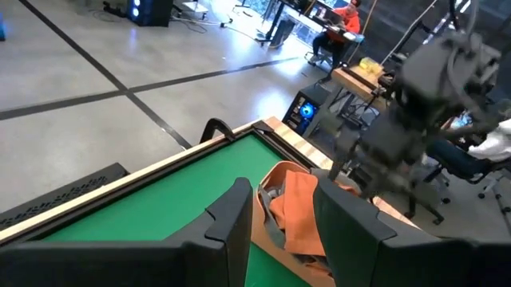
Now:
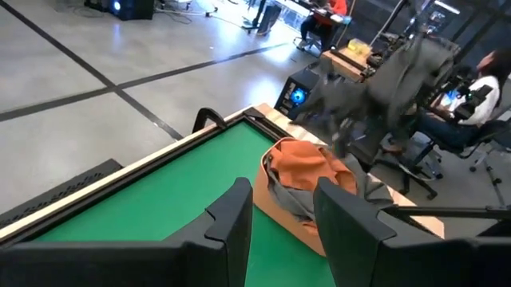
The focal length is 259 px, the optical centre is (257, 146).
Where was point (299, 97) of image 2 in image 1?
[308, 112]
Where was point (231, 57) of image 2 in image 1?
[243, 68]
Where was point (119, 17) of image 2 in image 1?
[136, 22]
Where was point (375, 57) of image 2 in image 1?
[387, 77]
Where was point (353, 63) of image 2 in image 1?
[364, 81]
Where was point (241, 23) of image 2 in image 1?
[255, 35]
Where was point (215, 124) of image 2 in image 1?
[223, 136]
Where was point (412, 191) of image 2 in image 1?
[418, 215]
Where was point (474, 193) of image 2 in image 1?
[482, 220]
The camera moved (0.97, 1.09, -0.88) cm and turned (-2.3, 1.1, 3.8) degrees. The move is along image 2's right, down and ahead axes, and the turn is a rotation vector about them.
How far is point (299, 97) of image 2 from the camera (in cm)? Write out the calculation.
Same point in image 1: (308, 112)
Lens distortion: small
With the camera's turn undone = (308, 112) rotated by (2.3, -1.1, -3.8) degrees = (300, 98)
Parallax in x = 300 − 299 = 1 px, too small to triangulate
Depth by eye ≈ 272.6 cm
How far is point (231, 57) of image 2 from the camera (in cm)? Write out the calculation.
Same point in image 1: (243, 68)
Lens distortion: small
With the camera's turn undone = (243, 68) rotated by (2.3, -1.1, -3.8) degrees = (232, 58)
Parallax in x = 232 − 231 = 1 px, too small to triangulate
Depth by eye ≈ 355.3 cm
